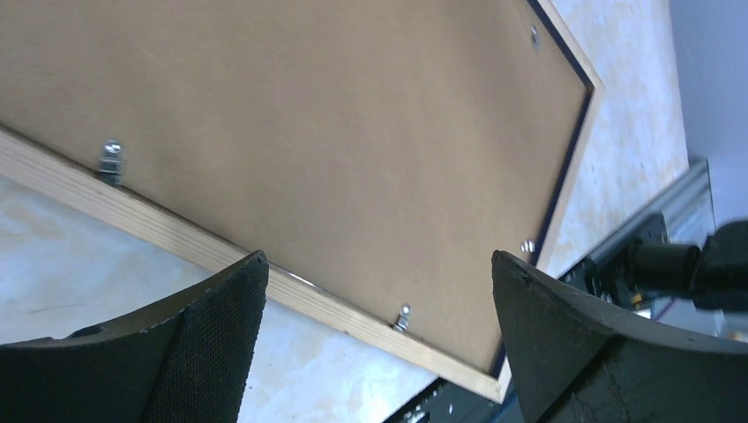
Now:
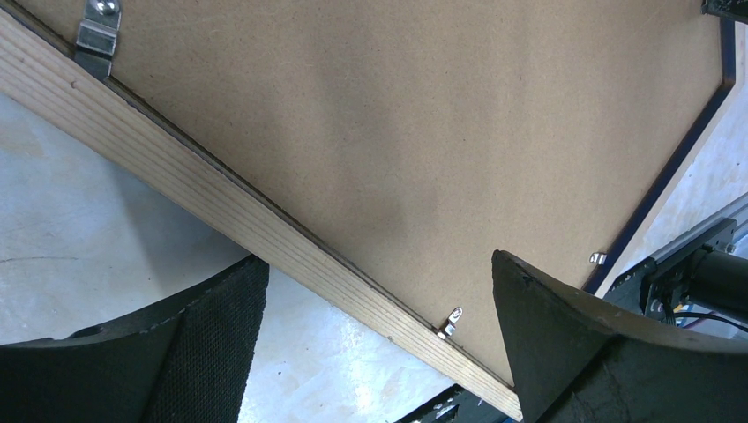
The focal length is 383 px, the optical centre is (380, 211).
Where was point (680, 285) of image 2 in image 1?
[622, 277]
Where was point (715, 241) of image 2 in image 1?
[648, 234]
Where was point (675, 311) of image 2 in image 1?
[632, 302]
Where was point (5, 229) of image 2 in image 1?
[40, 288]
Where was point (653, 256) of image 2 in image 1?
[588, 255]
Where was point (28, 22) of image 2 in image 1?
[55, 159]
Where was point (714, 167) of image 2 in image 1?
[618, 172]
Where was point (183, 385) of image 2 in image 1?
on the gripper
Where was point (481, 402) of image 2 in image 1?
[451, 408]
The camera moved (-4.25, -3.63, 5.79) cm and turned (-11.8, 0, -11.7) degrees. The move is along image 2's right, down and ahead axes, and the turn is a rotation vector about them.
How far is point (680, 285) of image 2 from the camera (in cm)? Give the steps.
In image 1: (622, 277)
Lens distortion: small
Without the rotation = (622, 277) rotated by (11.8, 0, 11.7) degrees = (606, 244)
Shift in x = 606 - 680 = -74 px
Pixels from centre = 606 - 380 = 226 px
Depth = (focal length * move right - pixels from centre * move ahead) / shift = (383 * (-4.25) - 226 * 5.79) / (-74) = (-1627.75 - 1308.54) / (-74) = -2936.29 / (-74) = 39.7 cm
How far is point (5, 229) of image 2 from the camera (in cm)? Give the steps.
In image 1: (40, 288)
Lens distortion: small
Without the rotation = (40, 288) rotated by (11.8, 0, 11.7) degrees = (40, 139)
Shift in y = 139 - 229 = -90 px
Pixels from centre = 139 - 211 = -72 px
Depth = (focal length * move down - pixels from centre * move ahead) / shift = (383 * (-3.63) - (-72) * 5.79) / (-90) = (-1390.29 - (-416.88)) / (-90) = -973.41 / (-90) = 10.8 cm
